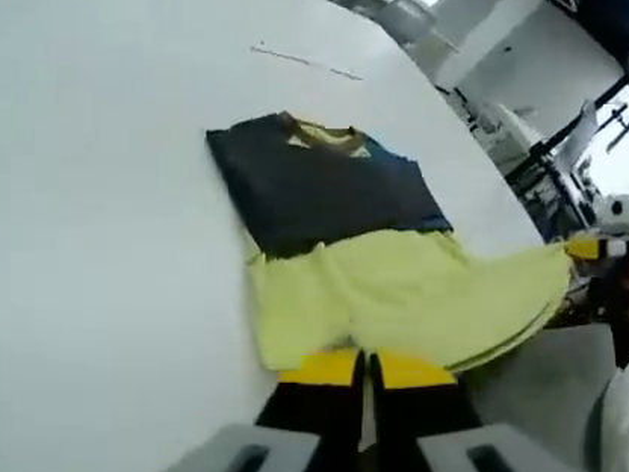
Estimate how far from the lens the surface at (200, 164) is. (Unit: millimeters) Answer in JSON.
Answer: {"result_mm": 309}
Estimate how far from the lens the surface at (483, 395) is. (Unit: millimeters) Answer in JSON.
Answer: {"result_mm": 316}
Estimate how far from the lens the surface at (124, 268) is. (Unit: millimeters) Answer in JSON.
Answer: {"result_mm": 218}
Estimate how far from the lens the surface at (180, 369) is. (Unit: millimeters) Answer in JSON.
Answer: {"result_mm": 202}
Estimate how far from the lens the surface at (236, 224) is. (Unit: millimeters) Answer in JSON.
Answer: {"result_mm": 296}
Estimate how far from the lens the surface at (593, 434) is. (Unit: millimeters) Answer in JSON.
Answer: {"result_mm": 167}
